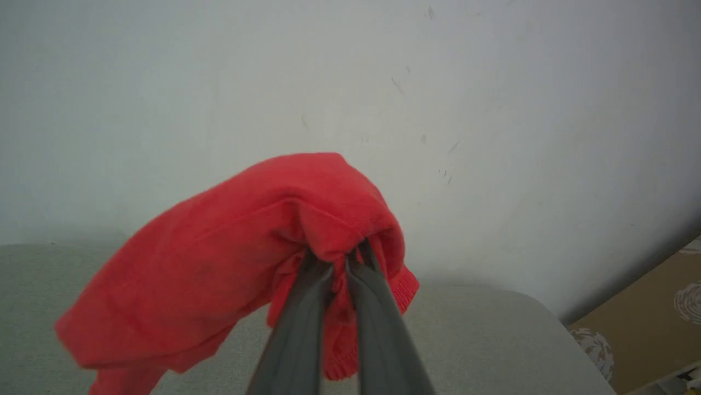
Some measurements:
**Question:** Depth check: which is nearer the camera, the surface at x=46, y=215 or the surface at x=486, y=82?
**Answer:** The surface at x=486, y=82 sits closer.

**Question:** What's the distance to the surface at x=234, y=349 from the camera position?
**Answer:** Around 31.3cm.

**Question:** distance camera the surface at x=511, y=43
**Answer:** Close to 36.4cm.

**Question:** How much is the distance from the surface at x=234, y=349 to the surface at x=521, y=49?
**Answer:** My estimate is 54.1cm.

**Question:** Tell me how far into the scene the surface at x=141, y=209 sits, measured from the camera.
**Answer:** The surface at x=141, y=209 sits about 48.2cm away.

